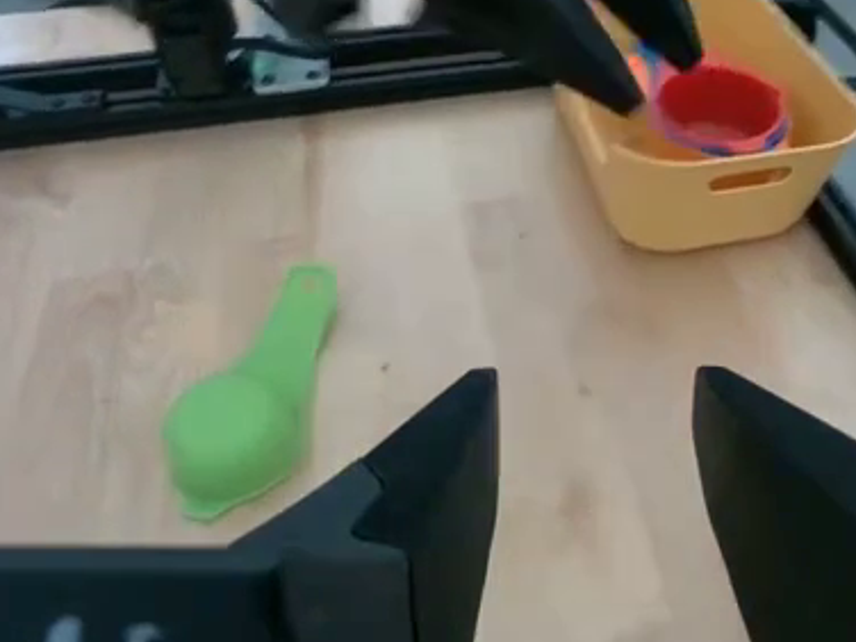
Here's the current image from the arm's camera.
**Question:** Would cropping away the right half of this picture keep the part of the basket at column 684, row 199 in view?
**Answer:** no

**Question:** Which way should the camera pan to push the basket at column 684, row 199 further from the centre of the view, right or left?
**Answer:** left

**Question:** If you counted objects on each side of the photo's vertical midline, which side's count, right or left, would include the red cup?
**Answer:** right

